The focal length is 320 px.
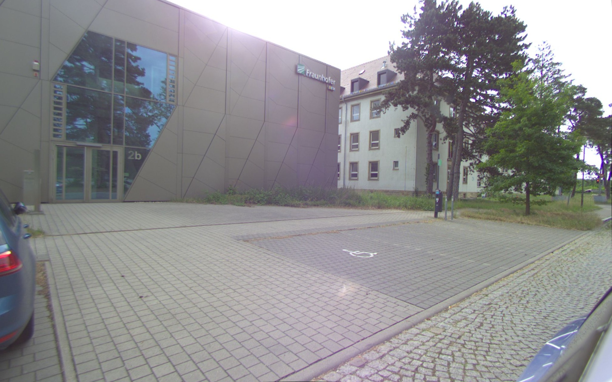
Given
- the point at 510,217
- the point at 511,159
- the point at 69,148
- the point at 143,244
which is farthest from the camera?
the point at 511,159

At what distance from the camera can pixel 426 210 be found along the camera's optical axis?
18.3 metres

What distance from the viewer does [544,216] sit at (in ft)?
48.1

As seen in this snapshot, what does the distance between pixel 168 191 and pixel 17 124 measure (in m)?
6.37

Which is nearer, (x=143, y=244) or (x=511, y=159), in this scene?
(x=143, y=244)

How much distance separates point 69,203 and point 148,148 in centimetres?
407

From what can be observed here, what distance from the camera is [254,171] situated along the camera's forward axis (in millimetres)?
19709

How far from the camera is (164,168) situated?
16.2 metres

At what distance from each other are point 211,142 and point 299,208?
245 inches

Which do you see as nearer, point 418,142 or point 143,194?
point 143,194

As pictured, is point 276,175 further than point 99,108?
No

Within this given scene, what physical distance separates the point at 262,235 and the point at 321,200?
10.3 meters

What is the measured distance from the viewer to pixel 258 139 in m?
19.8

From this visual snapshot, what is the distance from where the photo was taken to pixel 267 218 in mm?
11930

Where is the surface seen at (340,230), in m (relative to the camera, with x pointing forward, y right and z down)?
(10.06, 1.22, 1.32)

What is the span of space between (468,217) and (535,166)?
4.27 meters

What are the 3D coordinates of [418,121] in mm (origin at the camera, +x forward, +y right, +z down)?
(32456, 11954, -6524)

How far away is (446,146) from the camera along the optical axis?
36753 mm

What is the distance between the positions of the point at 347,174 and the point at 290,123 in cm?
1928

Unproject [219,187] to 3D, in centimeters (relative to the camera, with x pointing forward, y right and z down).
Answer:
(1815, -474, 0)

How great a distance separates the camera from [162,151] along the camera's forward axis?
16.1 m

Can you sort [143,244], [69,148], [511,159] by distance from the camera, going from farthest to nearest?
[511,159], [69,148], [143,244]

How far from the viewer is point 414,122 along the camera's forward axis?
32733 millimetres
